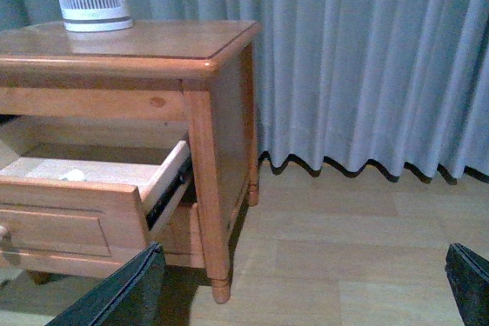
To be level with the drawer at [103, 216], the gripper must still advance 22 centimeters.
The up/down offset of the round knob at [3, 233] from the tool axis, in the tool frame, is 19 centimeters down.
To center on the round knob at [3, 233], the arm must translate left.
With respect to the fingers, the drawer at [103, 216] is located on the left.
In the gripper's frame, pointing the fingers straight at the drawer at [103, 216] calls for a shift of 19 centimeters left and 15 centimeters down.
